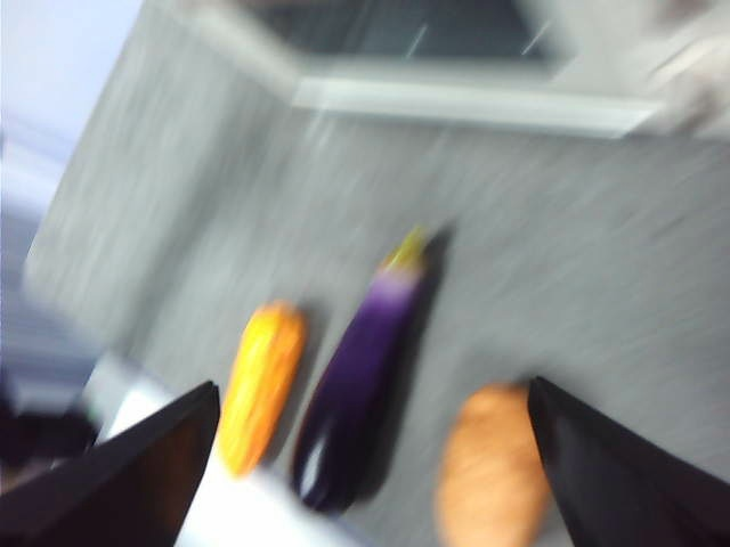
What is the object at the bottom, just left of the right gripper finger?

It is a blurry, rounded, orange-brown object.

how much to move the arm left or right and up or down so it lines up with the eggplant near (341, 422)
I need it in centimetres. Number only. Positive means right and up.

-2.1, -13.2

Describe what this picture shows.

A blurry view past two dark gripper fingers shows several food-like items, some of them long, lying on a grey surface.

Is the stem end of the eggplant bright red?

No, it's yellow-green.

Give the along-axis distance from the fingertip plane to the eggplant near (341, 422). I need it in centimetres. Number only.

16.2

